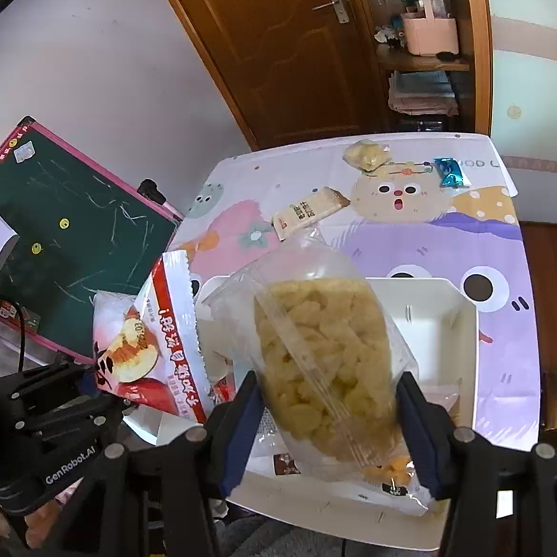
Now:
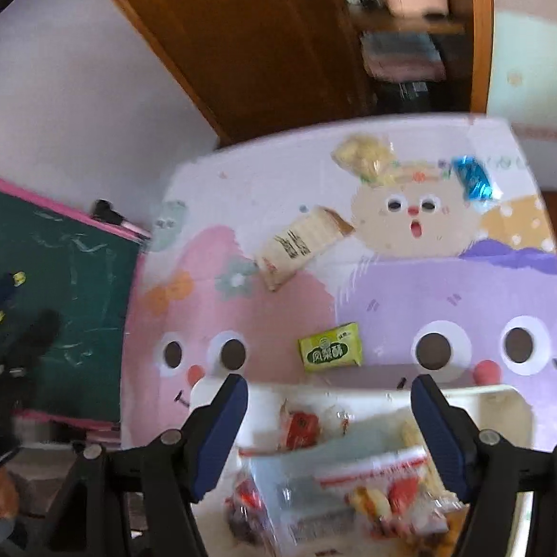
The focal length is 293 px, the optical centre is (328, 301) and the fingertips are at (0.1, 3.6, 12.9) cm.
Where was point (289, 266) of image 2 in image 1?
[297, 224]
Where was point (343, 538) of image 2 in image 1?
[299, 445]
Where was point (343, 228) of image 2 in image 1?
[342, 201]
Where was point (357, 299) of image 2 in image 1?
[345, 248]
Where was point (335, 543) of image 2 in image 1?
[292, 449]
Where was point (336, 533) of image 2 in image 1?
[292, 438]
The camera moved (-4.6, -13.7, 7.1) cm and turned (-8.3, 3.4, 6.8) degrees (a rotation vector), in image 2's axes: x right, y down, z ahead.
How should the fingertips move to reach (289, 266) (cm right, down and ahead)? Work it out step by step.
Match in image 1: (297, 224)
Lens distortion: small
With the camera's turn undone = (297, 224) rotated by (8.3, -3.4, -6.8) degrees = (265, 181)
Shift in y = 181 − 266 = -85 px
Pixels from centre = 181 − 301 = -120 px
Depth = (focal length × move down − pixels from centre × move ahead) / shift = (293 × (-13.7) − (-120) × 7.1) / (-85) = (-4014.1 − (-852)) / (-85) = -3162.1 / (-85) = 37.2 cm
Right of the camera = (x − centre x) × depth / focal length = (289 − 328) × 37.2 / 293 = -5.0 cm
Down from the camera = (y − centre y) × depth / focal length = (266 − 301) × 37.2 / 293 = -4.4 cm
Offset = (right, down, depth) − fingertips = (-5.0, -4.4, 37.2) − (0.1, 3.6, 12.9) = (-5.1, -8.0, 24.3) cm
Between the fingers? no
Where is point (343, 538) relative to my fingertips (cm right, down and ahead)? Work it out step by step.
Match in image 1: (299, 445)
Lens distortion: too large to triangulate
Depth by eye ≈ 21.9 cm
Right of the camera ≈ 1.5 cm
Down from the camera ≈ 23.5 cm
Offset = (right, down, depth) − fingertips = (1.5, 23.5, 21.9) − (0.1, 3.6, 12.9) = (1.4, 19.9, 9.0) cm
Between the fingers? no
